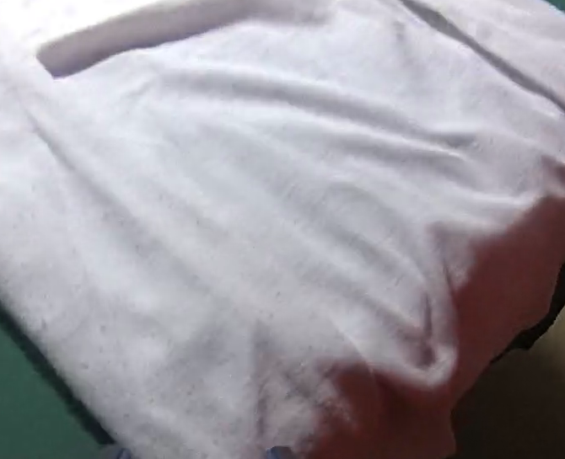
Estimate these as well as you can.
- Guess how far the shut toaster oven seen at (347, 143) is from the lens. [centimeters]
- No shut toaster oven in this image
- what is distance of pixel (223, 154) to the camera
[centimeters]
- Around 24.8 centimeters
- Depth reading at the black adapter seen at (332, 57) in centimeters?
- Not visible
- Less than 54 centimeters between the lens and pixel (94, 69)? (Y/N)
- Y
